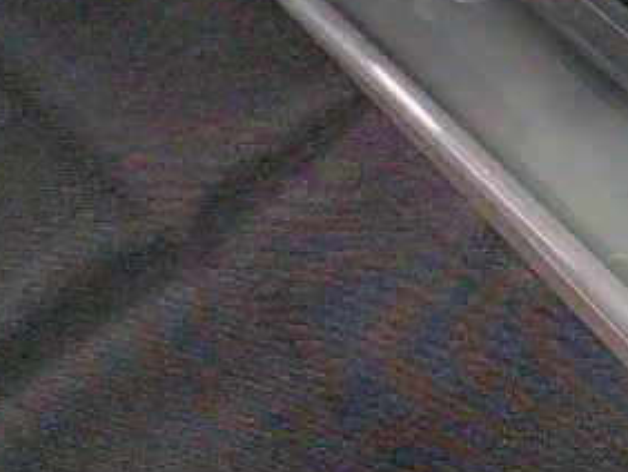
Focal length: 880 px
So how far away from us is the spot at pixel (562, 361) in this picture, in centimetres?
~21.0 centimetres

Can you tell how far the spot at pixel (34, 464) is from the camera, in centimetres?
~20.5 centimetres

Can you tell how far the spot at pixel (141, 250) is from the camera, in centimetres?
~23.0 centimetres

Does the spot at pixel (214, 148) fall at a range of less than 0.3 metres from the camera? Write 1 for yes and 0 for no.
1

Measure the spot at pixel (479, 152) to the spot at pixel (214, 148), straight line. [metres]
~0.072 metres

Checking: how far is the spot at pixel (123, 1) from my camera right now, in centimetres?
~26.7 centimetres

